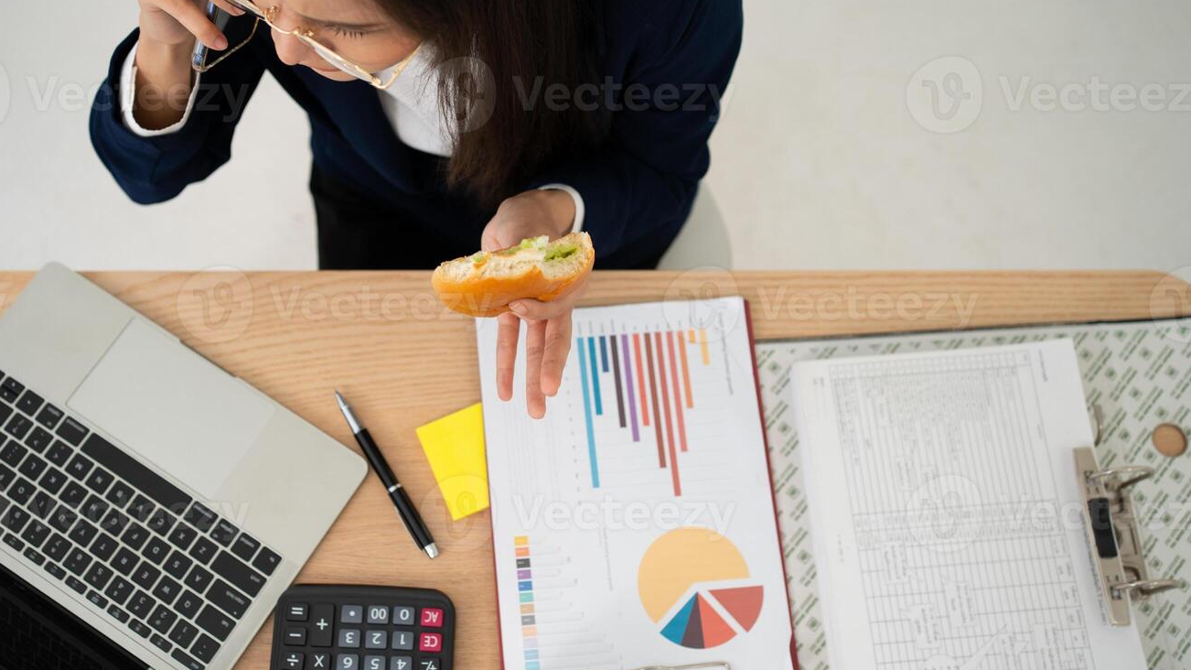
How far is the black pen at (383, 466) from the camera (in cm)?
87.3
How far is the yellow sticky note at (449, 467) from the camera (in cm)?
89.4
